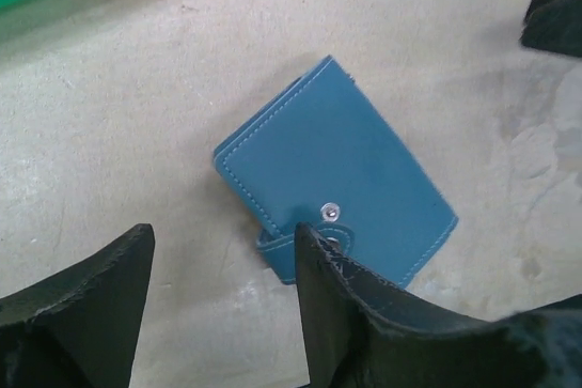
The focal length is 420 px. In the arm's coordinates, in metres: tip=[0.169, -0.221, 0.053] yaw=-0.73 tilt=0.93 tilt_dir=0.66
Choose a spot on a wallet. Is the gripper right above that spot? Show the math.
Wallet: pixel (317, 158)
Where the gripper would land: (204, 226)
Offset right in the picture ≈ 0.047 m
Offset up in the picture ≈ 0.030 m
Picture right, in the arm's axes = (cos(yaw), sin(yaw)) = (cos(-0.73), sin(-0.73)) = (0.745, -0.667)
Picture up, in the arm's axes = (-sin(yaw), cos(yaw)) = (0.667, 0.745)
Move = offset right × picture right + offset up × picture up = 0.047 × (0.745, -0.667) + 0.030 × (0.667, 0.745) = (0.055, -0.009) m
Goal = tip + move = (0.169, -0.221) + (0.055, -0.009) = (0.224, -0.230) m
Distance to move = √(0.055² + (-0.009)²) = 0.056 m
Lined up (within 0.02 m)? 0.056 ≥ 0.02, so no
